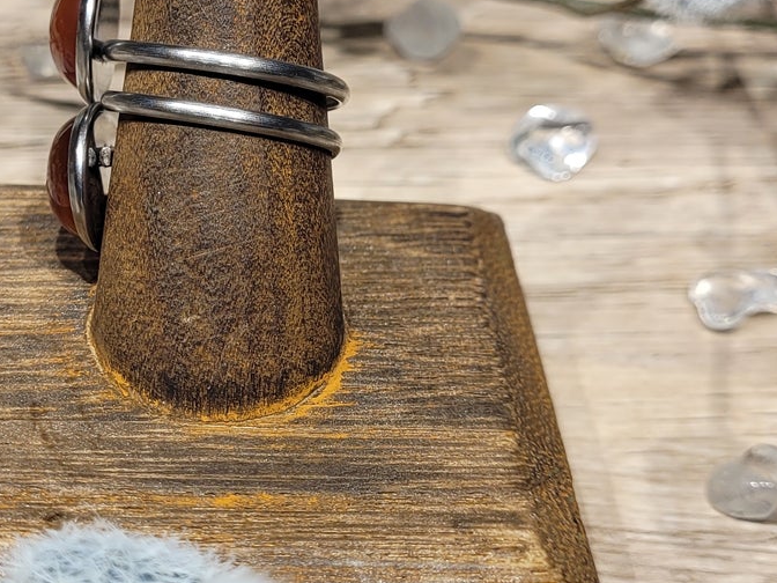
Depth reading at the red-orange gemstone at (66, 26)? About 21.5cm.
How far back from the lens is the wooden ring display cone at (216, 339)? About 21.3cm.
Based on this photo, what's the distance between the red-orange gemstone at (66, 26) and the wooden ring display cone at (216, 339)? About 3.0cm.
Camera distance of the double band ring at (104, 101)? About 21.3cm.
